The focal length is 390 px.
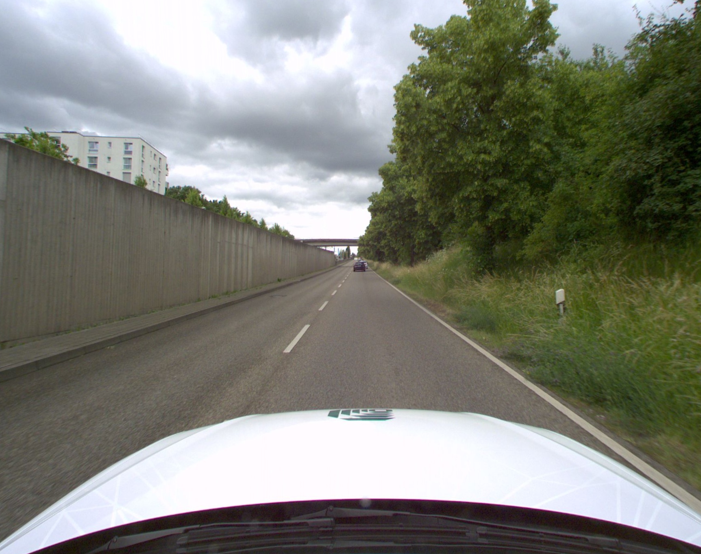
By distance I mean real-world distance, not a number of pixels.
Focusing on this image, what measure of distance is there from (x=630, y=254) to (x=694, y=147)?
6.47 ft

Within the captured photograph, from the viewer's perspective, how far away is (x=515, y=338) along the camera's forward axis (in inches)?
255

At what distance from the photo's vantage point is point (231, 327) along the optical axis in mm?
9664

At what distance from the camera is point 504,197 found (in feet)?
38.7

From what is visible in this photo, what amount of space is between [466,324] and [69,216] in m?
8.69

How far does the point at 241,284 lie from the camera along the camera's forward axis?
19394mm

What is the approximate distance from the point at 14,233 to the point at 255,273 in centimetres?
1534

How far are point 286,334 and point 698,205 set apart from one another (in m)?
7.61

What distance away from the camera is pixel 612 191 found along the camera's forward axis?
290 inches

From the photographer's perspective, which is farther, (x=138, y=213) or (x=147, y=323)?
(x=138, y=213)

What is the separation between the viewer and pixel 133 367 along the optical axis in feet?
19.9

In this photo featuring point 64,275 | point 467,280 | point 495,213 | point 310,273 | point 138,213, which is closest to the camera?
point 64,275

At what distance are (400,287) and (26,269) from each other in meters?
18.6

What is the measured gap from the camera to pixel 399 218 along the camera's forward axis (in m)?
32.1

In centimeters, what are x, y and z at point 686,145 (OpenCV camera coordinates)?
(584, -225, 669)

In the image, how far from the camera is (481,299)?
32.5 ft

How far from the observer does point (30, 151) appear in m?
6.86

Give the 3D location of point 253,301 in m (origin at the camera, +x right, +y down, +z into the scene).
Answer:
(-3.98, 0.96, 16.21)

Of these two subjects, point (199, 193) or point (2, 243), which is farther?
point (199, 193)

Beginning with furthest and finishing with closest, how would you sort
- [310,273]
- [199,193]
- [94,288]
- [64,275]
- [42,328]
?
[199,193] > [310,273] > [94,288] > [64,275] > [42,328]

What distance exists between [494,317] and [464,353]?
219 cm

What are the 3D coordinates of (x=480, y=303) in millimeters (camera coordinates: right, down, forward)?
(3202, 629, 9706)

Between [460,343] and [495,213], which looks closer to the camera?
[460,343]
